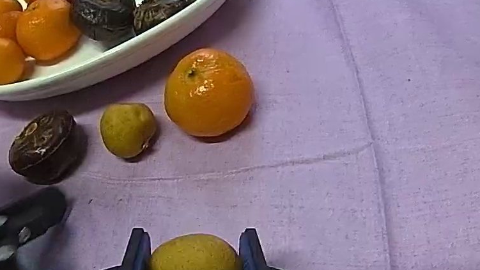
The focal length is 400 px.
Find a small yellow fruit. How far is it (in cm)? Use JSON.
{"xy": [126, 130], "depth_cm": 18.3}
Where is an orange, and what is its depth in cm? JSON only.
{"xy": [207, 91], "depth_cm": 17.4}
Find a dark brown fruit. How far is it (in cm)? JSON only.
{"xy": [46, 146], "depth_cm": 18.6}
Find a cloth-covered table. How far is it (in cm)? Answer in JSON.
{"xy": [449, 89], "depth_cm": 16.4}
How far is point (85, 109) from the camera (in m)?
0.228
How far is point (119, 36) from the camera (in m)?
0.240
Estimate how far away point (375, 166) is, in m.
0.156
